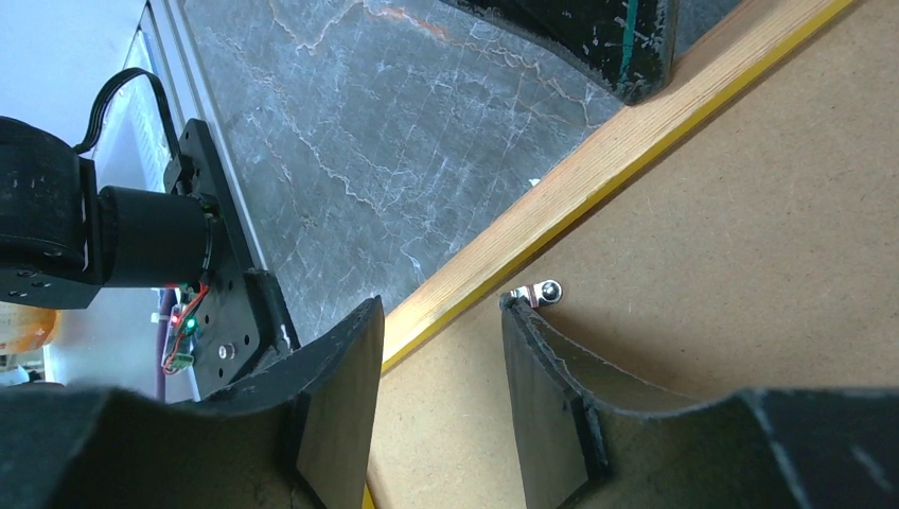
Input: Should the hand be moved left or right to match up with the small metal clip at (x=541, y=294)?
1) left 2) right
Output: 2)
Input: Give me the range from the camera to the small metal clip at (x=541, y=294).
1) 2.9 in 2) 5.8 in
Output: 2)
